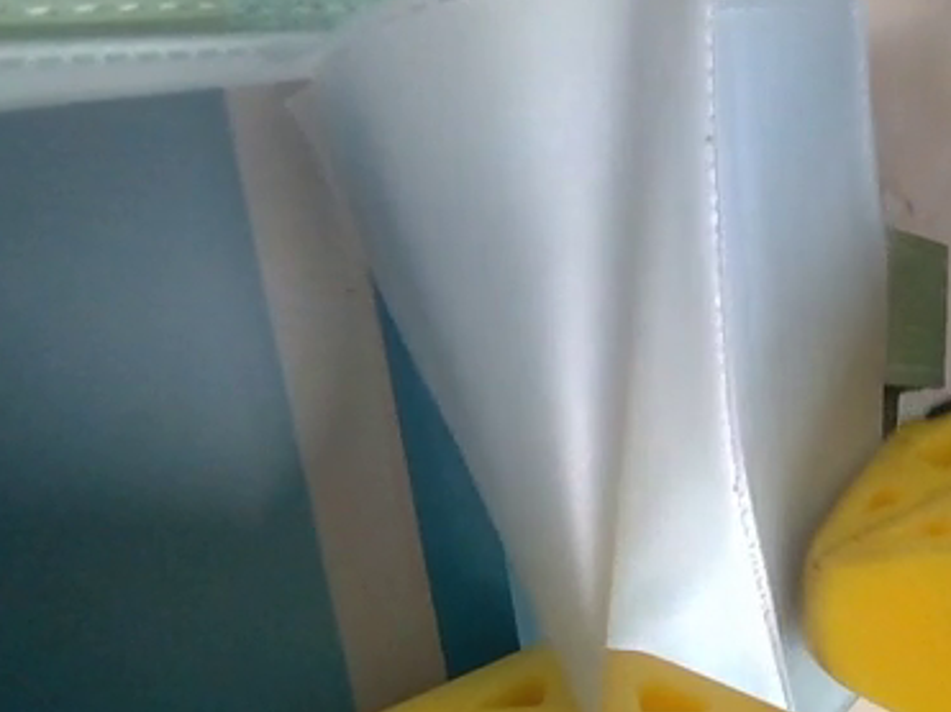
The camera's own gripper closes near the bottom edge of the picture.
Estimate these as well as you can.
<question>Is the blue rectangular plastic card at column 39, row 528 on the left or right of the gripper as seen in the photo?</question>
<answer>left</answer>
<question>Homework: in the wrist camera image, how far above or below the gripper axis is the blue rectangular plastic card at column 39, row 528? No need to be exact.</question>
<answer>32 millimeters up</answer>
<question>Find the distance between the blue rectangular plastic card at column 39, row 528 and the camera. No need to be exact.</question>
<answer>approximately 65 millimeters</answer>
